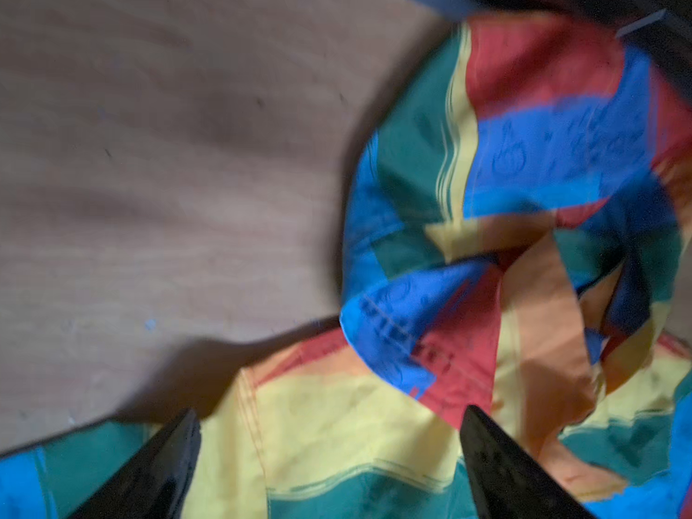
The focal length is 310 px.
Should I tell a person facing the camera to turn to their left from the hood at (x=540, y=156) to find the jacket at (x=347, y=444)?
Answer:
no
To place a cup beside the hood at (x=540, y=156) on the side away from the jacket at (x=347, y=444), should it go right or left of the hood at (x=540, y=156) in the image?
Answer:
right
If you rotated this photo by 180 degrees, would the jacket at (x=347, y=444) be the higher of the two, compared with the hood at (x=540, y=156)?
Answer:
yes
